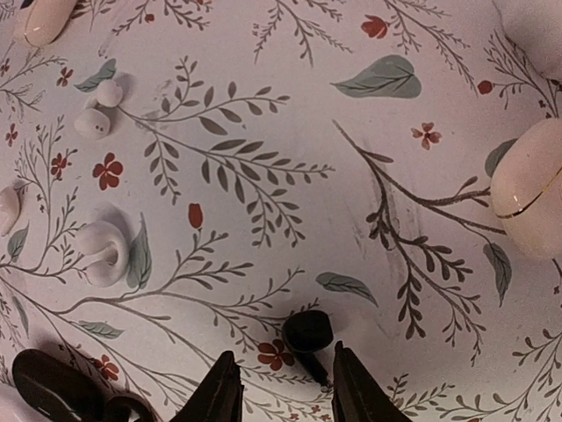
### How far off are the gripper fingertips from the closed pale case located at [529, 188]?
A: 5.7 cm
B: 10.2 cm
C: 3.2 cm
B

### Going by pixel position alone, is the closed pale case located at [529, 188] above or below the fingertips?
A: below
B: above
B

